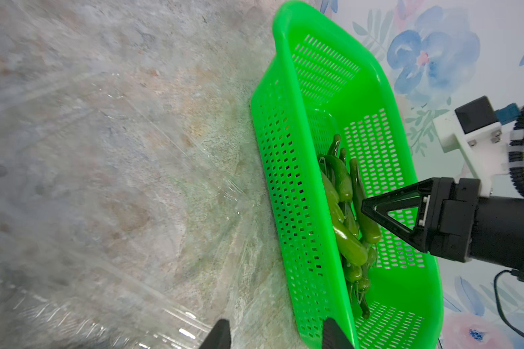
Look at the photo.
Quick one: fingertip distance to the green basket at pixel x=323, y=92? 33.6 centimetres.
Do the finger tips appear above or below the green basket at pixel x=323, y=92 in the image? Below.
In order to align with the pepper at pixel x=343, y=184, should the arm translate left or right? Right.
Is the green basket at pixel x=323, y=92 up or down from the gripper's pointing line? Up.
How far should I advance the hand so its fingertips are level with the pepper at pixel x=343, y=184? 19.1 centimetres.
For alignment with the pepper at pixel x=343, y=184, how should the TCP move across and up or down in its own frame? 8.1 centimetres to the right, 2.0 centimetres down.
